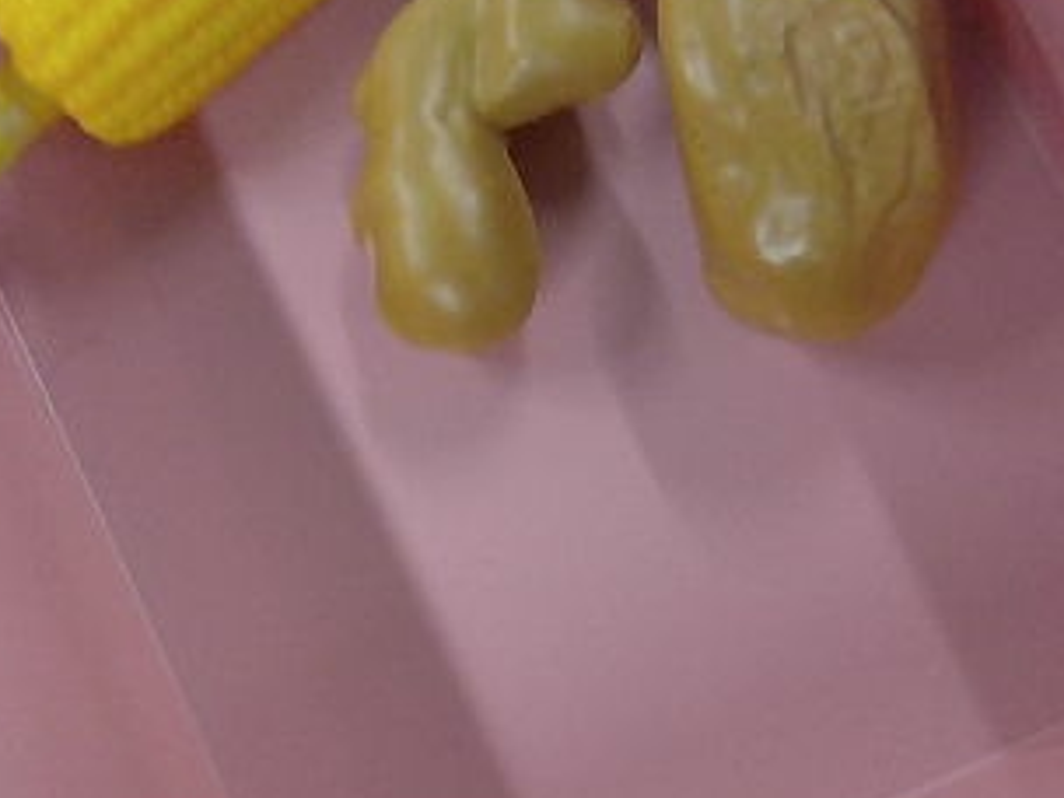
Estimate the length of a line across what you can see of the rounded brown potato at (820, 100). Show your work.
True span ≈ 5.0 cm
Edge pixels: (678, 113), (950, 90)
Span in pixels = √((950 - 678)² + (113 - 90)²) = 273 px
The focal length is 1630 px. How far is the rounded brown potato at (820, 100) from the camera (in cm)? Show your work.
Distance from the camera = focal length · true span / span in pixels = 1630 · 5.0 / 273 = 29.9 cm
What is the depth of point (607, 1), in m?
0.333
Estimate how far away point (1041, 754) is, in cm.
32.9
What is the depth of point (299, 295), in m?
0.364
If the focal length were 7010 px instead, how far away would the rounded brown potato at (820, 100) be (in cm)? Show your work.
Distance from the camera = focal length · true span / span in pixels = 7010 · 5.0 / 273 = 128.4 cm
